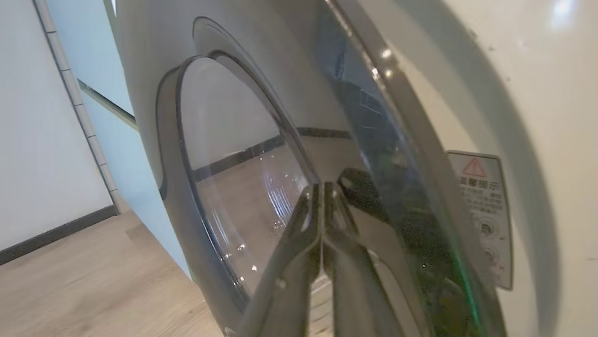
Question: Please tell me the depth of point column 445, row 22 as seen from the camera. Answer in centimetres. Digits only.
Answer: 11.1

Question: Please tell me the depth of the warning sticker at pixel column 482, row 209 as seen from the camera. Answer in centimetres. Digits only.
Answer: 14.9

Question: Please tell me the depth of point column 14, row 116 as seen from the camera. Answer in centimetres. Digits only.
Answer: 82.9

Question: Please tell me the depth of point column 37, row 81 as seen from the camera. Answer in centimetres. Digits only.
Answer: 82.4

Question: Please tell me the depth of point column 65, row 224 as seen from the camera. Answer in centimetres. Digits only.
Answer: 106.1

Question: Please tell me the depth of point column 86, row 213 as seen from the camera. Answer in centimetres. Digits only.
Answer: 109.9

